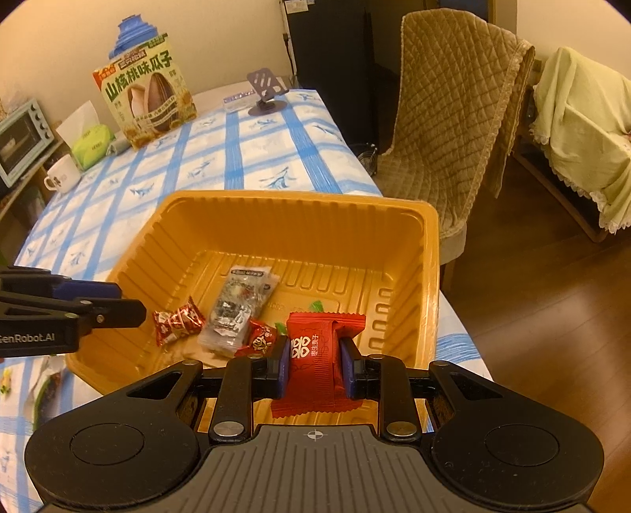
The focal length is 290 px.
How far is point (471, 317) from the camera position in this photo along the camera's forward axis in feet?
3.304

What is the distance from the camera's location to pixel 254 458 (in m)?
0.048

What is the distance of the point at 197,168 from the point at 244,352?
36.7cm

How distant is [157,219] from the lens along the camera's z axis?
0.898ft

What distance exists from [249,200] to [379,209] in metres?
0.119

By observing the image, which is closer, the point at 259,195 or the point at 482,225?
the point at 259,195

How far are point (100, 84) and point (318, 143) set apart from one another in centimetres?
52.4

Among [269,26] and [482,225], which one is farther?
[482,225]

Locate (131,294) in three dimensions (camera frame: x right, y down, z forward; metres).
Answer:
(-0.175, 0.020, 0.244)

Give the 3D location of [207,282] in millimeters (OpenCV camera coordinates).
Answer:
(-111, 10, 294)

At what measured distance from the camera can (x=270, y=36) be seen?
38.20 inches

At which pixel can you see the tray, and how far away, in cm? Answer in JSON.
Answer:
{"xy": [432, 252], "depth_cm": 19.6}

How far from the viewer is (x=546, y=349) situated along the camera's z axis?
0.858 meters

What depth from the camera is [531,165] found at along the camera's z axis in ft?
4.724

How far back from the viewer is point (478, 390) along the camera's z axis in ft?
0.232

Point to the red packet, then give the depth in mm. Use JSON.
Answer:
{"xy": [315, 355], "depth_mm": 126}

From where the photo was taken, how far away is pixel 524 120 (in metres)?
1.356

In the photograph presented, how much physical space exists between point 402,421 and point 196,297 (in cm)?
26.3

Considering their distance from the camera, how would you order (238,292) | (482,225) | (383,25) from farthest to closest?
(383,25)
(482,225)
(238,292)
